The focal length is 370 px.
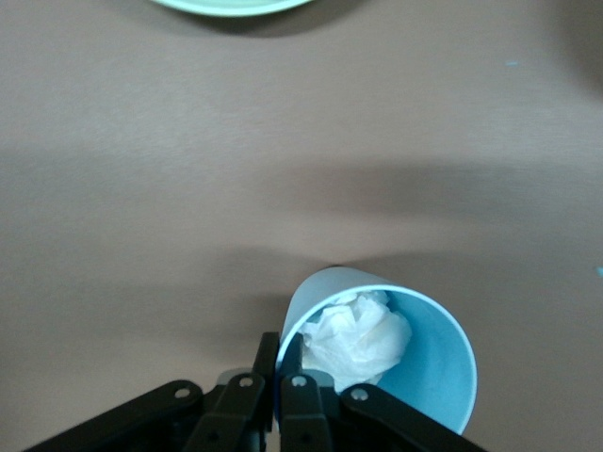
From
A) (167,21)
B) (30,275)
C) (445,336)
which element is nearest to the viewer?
(445,336)

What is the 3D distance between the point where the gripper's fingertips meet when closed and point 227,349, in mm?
78

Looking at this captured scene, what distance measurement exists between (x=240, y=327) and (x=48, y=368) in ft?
0.431

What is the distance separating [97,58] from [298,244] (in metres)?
0.151

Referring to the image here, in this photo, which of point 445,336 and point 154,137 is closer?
point 445,336

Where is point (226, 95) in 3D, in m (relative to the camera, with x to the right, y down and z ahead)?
(-0.043, -0.074, 0.200)

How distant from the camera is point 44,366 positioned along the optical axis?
0.776 ft

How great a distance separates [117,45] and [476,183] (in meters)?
0.213

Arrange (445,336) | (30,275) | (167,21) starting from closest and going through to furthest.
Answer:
(445,336) < (167,21) < (30,275)

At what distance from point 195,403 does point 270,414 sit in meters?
0.033

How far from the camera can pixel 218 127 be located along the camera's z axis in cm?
20.4

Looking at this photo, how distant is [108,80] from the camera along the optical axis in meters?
0.200

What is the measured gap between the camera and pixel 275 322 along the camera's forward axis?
226mm

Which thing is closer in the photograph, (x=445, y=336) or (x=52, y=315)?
(x=445, y=336)

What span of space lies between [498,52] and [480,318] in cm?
15.2

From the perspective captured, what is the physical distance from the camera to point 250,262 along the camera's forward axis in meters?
0.219

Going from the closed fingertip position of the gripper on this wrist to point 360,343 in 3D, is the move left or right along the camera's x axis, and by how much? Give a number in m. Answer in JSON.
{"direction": "right", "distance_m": 0.037}

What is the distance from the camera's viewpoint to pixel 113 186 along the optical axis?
0.212 metres

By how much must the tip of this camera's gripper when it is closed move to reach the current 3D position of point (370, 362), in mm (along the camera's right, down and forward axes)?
(42, 0, 8)

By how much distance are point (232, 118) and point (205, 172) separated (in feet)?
0.112

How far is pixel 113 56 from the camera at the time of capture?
0.648 feet

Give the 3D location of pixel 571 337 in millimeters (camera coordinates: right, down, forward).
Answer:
(165, 67, 224)

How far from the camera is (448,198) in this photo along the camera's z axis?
20.9 centimetres

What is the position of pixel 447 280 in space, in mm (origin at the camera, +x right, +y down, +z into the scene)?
(86, 30, 218)

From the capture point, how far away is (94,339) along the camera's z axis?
0.760 feet

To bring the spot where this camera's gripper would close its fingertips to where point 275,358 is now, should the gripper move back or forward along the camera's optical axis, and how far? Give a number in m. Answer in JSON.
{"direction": "back", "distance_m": 0.026}

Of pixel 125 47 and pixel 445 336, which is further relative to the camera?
pixel 125 47
